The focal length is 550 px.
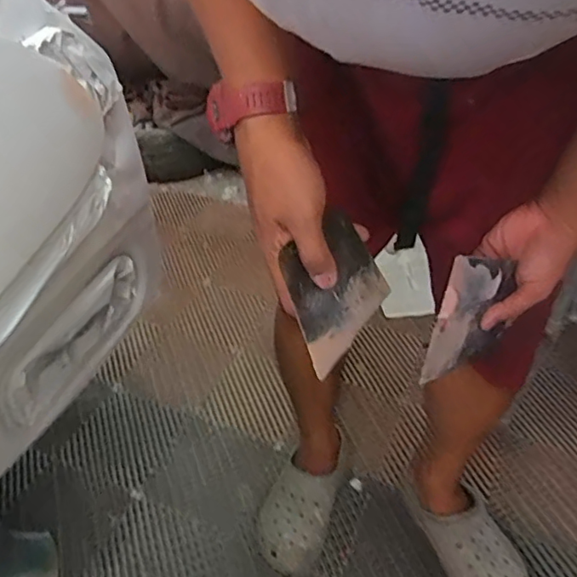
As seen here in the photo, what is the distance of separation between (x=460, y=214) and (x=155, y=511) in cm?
78.4

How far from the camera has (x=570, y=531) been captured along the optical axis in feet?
3.068

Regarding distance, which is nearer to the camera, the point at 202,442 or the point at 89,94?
the point at 89,94

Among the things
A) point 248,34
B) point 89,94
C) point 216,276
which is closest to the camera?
point 248,34

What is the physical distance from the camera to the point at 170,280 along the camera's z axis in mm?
1526

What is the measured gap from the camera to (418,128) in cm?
52.8

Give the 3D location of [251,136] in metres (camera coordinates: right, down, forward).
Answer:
(-0.027, -0.109, 0.396)

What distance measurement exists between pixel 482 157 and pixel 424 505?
58.9 centimetres

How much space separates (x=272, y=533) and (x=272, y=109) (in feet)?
2.474

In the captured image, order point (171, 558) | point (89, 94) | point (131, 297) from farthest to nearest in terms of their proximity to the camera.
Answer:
point (171, 558) → point (131, 297) → point (89, 94)

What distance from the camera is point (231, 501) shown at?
1.023 m

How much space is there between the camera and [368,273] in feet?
1.609

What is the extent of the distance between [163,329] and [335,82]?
1004mm

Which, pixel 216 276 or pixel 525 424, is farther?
pixel 216 276

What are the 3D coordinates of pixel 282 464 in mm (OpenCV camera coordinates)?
(-11, 345, 1082)

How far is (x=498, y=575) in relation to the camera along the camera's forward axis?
0.843 metres

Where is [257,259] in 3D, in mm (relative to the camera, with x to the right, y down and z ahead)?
(-89, -82, 1576)

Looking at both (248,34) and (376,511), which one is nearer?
(248,34)

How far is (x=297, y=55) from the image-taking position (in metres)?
0.479

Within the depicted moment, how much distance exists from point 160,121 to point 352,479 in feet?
4.428

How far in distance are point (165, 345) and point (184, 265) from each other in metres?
0.304

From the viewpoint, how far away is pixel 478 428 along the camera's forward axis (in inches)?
36.00

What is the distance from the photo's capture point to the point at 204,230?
5.563 feet
